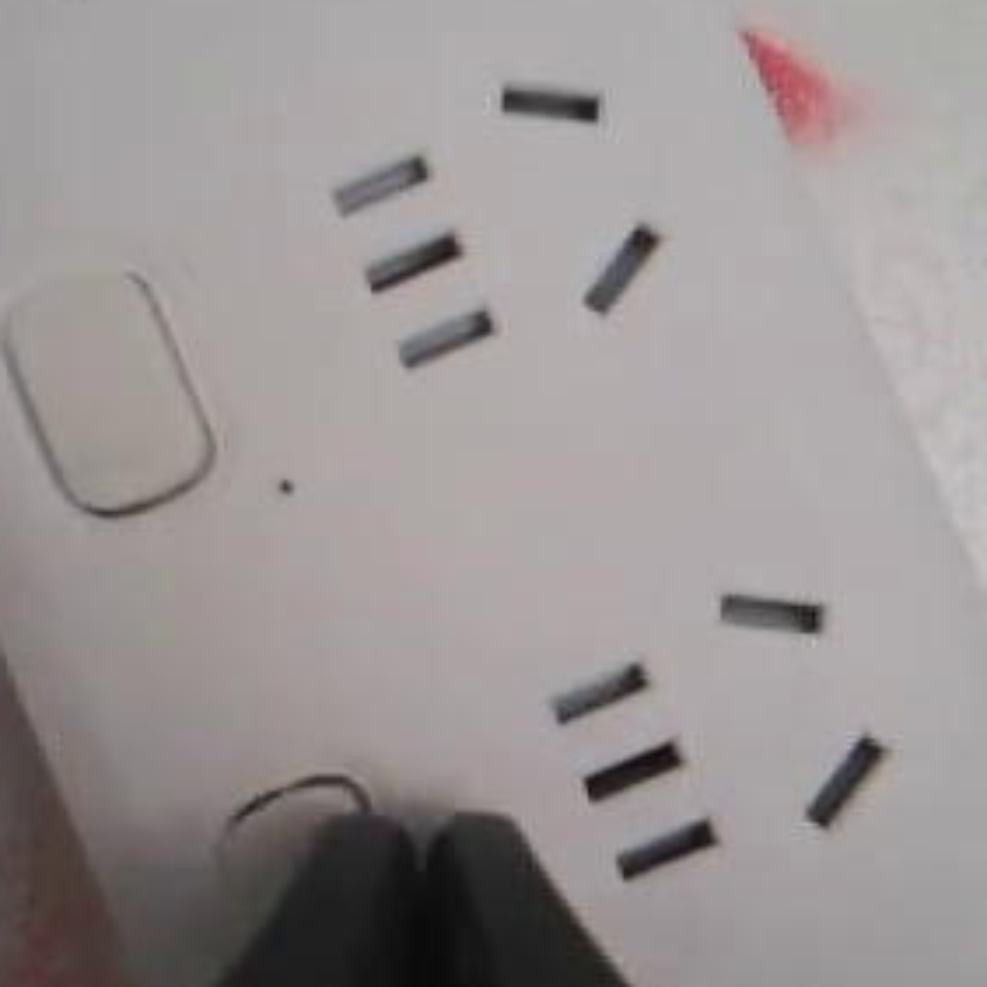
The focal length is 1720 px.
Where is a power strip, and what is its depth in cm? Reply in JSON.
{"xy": [404, 411], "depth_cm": 13.1}
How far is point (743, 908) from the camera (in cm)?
13.0
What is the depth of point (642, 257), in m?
0.132
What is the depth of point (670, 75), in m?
0.132
